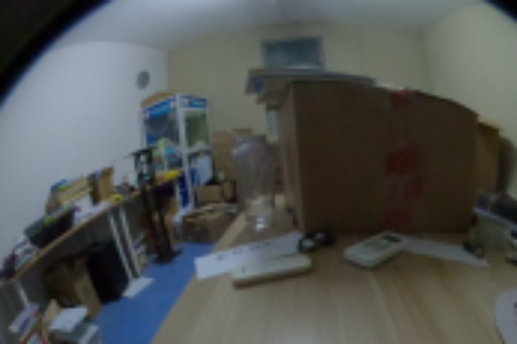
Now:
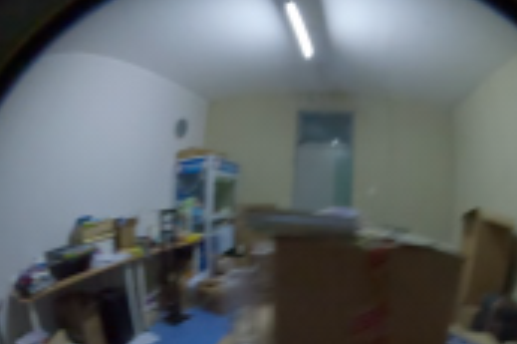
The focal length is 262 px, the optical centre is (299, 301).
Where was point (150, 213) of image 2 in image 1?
[124, 161]
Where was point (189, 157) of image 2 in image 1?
[155, 101]
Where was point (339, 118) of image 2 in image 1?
[305, 42]
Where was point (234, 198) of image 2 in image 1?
[207, 131]
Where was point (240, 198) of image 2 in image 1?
[213, 129]
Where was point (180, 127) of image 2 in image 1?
[142, 78]
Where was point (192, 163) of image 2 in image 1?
[159, 106]
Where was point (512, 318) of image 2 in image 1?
[511, 213]
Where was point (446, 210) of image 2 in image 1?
hidden
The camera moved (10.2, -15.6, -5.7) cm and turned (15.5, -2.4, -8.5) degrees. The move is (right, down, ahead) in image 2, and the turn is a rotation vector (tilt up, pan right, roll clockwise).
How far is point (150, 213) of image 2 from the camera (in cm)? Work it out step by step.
In image 1: (124, 161)
Lens distortion: too large to triangulate
Depth ≈ 271.5 cm
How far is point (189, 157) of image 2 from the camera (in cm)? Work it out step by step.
In image 1: (155, 101)
Lens distortion: too large to triangulate
Depth ≈ 298.7 cm
